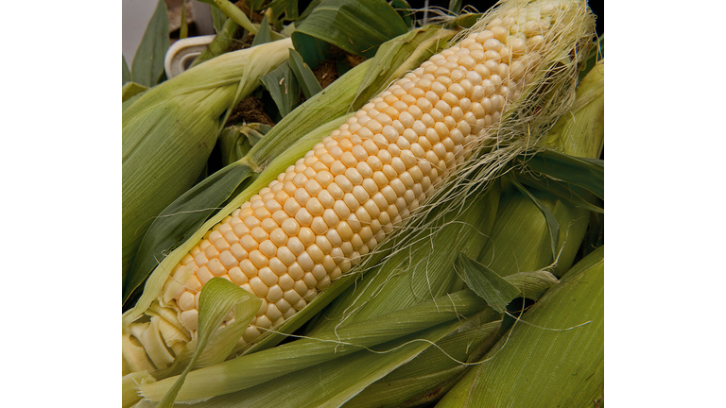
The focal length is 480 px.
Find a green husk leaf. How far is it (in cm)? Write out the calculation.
Position in the image: (316, 348)
Opposite edges: (146, 396), (483, 302)
Apparent size = sqrt((483 - 146)^2 + (396 - 302)^2) = 350 px
True size ≈ 12.7 cm
Distance from the camera = focal length * true size / apparent size = 480 * 12.7 / 350 = 17.4 cm
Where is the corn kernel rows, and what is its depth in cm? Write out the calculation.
Position in the image: (362, 177)
Opposite edges: (186, 327), (546, 21)
Apparent size = sqrt((546 - 186)^2 + (327 - 21)^2) = 472 px
True size ≈ 18.6 cm
Distance from the camera = focal length * true size / apparent size = 480 * 18.6 / 472 = 18.9 cm
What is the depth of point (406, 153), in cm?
18.9
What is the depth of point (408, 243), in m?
0.208
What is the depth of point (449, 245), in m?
0.206
